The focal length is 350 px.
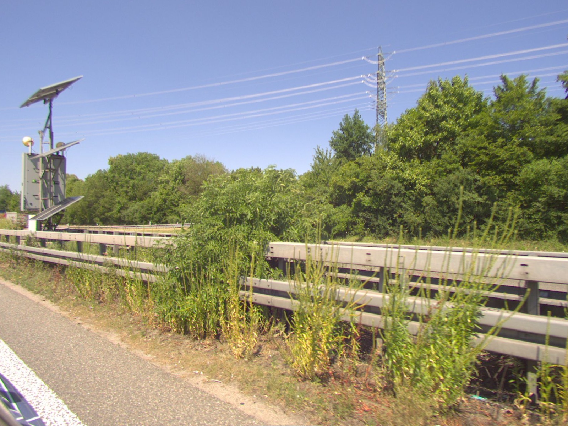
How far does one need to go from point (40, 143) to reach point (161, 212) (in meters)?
64.2

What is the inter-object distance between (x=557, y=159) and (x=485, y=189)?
442cm

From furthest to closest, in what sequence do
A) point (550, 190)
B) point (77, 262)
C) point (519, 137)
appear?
point (519, 137) → point (550, 190) → point (77, 262)

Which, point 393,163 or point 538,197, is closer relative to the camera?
point 538,197

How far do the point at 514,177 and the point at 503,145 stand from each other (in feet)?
11.5

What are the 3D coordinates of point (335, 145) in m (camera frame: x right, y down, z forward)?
(7.79, -10.00, 53.45)

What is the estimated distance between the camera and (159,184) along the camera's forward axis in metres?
79.9

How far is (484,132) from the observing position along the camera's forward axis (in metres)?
24.0

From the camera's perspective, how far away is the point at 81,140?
40.9 ft

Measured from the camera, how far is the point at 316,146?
3783 centimetres

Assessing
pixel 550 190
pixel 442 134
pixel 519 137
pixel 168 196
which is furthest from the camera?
pixel 168 196

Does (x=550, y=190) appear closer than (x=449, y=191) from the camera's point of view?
Yes

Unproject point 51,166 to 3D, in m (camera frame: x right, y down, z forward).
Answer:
(-8.63, -1.67, 13.18)

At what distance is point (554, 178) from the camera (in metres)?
20.5

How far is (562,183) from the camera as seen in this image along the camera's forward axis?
811 inches

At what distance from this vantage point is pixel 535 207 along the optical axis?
21411 mm

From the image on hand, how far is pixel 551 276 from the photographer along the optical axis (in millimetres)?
2627

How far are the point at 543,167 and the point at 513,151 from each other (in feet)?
9.68

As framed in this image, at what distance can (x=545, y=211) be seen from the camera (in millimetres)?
21208

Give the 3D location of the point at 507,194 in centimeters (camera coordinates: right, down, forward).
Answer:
(1439, -113, 2277)

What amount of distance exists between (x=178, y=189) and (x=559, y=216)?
65978 mm

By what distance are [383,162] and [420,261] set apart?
2653 cm

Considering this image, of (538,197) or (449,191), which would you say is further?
(449,191)
